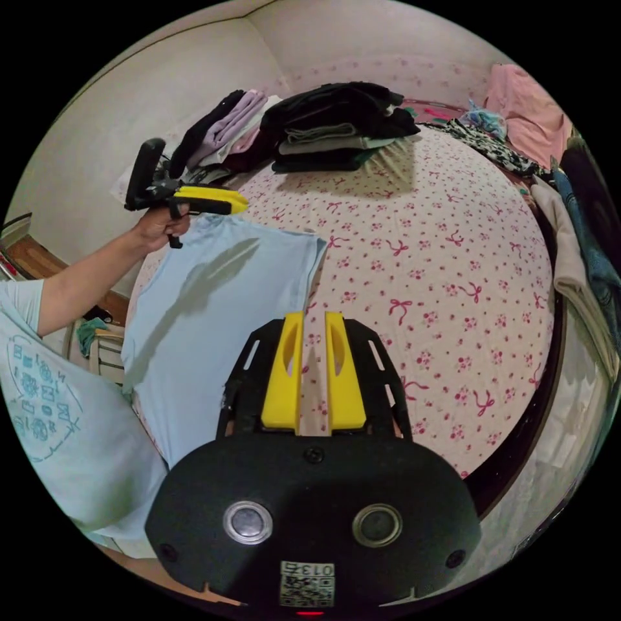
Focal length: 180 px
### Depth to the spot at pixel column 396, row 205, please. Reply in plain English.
From the viewpoint of this photo, the spot at pixel column 396, row 205 is 26.0 cm away.

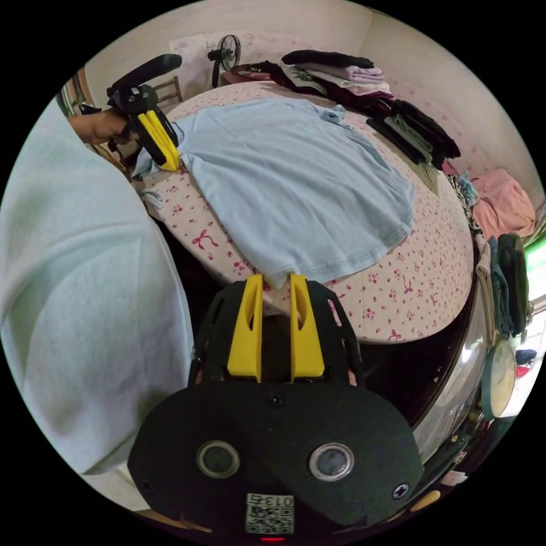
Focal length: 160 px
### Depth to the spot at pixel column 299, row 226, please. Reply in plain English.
From the viewpoint of this photo, the spot at pixel column 299, row 226 is 22.0 cm away.

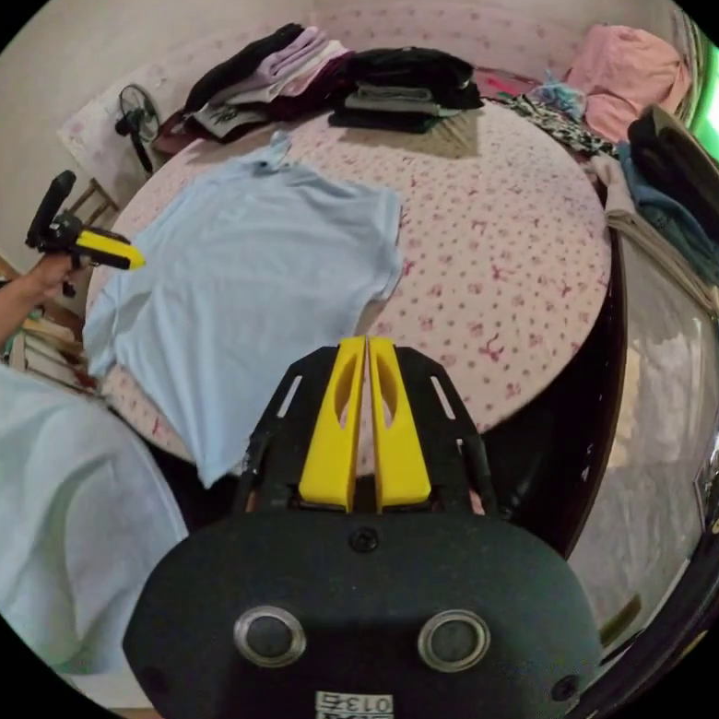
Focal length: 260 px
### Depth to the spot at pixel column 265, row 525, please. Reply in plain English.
From the viewpoint of this photo, the spot at pixel column 265, row 525 is 4.9 cm away.

